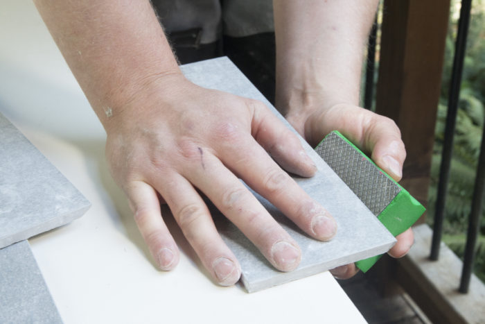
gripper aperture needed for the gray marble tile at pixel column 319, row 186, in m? about 0.086 metres
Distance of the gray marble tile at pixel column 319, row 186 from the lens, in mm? about 521 millimetres
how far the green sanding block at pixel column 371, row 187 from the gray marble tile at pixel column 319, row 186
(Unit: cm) about 3.7 centimetres
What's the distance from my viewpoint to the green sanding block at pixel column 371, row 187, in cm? about 51.3 centimetres
